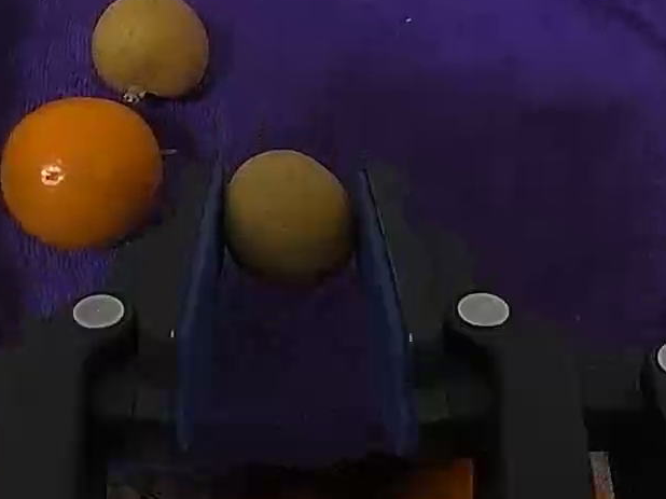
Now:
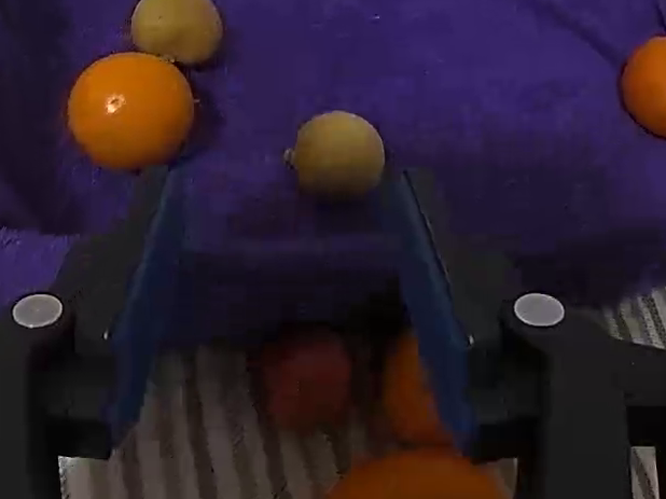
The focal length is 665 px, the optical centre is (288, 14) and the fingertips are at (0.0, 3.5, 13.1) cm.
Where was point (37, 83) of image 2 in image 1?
out of view
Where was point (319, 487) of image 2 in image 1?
out of view
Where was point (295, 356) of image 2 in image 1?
out of view
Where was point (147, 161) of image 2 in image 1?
[91, 242]
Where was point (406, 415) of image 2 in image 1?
out of view
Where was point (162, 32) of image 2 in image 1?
[130, 56]
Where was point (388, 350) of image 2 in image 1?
out of view
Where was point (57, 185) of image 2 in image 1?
out of view
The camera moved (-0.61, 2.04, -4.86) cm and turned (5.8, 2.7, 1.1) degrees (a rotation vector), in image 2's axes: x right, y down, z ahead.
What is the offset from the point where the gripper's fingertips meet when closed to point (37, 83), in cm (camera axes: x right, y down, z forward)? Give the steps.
Match in image 1: out of view, so can't triangulate
Depth ≈ 17.6 cm
Right of the camera ≈ -7.0 cm
Down from the camera ≈ 1.9 cm
Offset = (right, down, depth) - fingertips = (-7.0, 1.9, 17.6) - (0.0, 3.5, 13.1) = (-7.0, -1.6, 4.5) cm
Would the fingertips close on that exact spot? no
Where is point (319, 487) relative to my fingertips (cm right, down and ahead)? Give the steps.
Match in image 1: out of view, so can't triangulate
Depth ≈ 12.0 cm
Right of the camera ≈ 0.7 cm
Down from the camera ≈ 10.5 cm
Offset = (right, down, depth) - fingertips = (0.7, 10.5, 12.0) - (0.0, 3.5, 13.1) = (0.7, 7.0, -1.1) cm
Would the fingertips close on that exact spot? no
